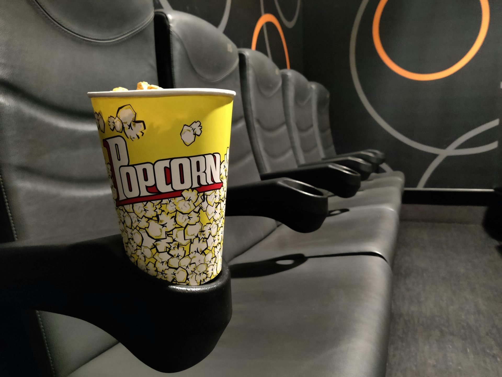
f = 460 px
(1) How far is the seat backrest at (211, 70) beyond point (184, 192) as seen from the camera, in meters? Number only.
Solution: 0.527
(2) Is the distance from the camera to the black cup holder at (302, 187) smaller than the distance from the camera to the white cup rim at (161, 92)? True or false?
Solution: false
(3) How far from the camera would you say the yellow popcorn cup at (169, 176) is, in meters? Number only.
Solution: 0.431
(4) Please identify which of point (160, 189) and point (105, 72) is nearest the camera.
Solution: point (160, 189)
